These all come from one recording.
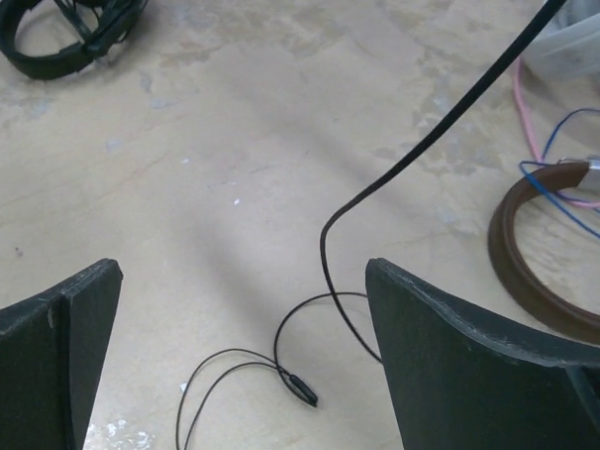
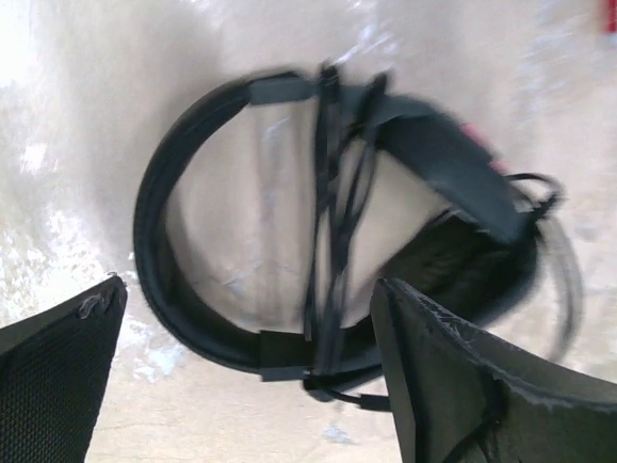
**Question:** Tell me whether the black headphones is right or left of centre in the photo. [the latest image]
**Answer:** right

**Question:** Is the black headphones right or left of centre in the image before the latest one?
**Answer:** left

